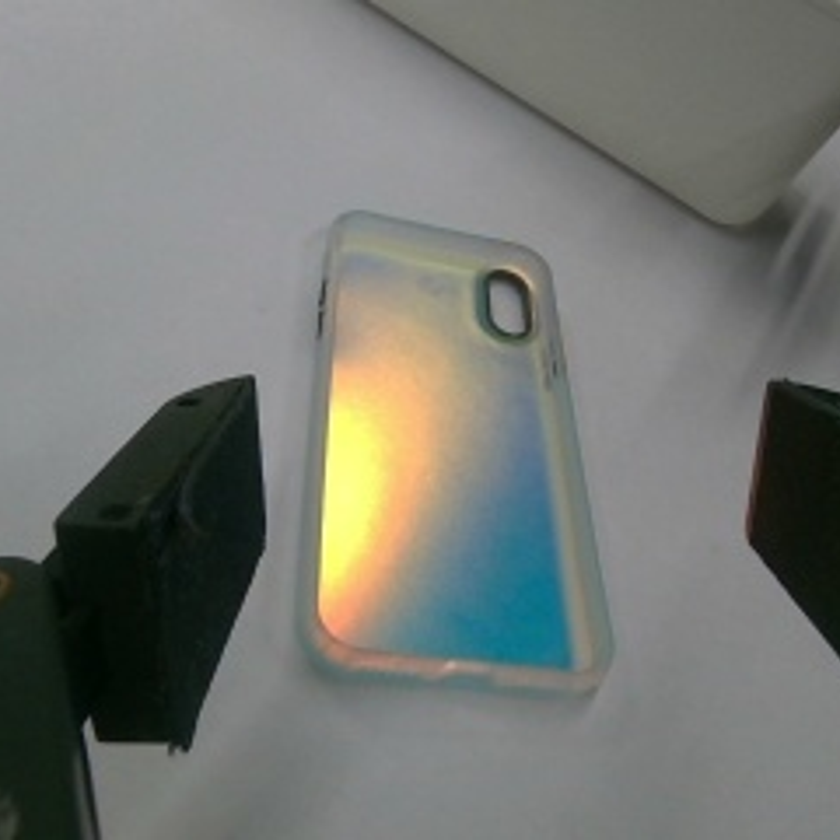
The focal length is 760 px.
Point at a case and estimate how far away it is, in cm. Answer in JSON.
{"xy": [449, 474], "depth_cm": 20.5}
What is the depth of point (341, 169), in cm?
26.9
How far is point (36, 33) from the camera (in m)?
0.26
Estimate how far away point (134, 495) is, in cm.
7.2
